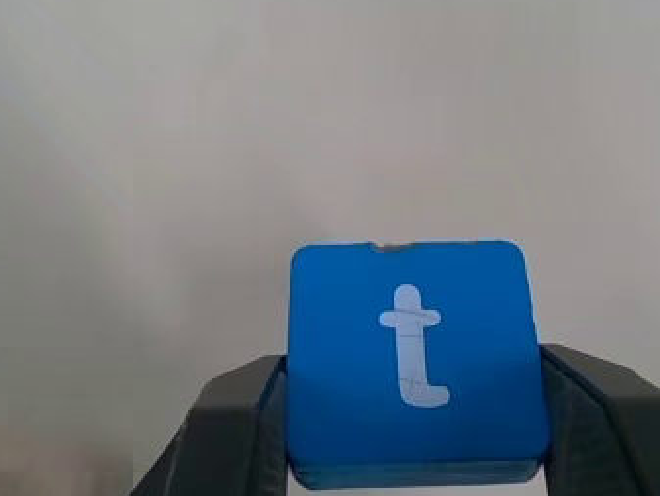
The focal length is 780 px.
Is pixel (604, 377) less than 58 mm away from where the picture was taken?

No

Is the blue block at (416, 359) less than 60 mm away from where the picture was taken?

No

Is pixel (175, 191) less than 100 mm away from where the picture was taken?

No

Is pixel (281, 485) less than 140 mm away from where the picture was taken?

Yes

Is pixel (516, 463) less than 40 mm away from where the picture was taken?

No

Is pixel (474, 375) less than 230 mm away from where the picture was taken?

Yes

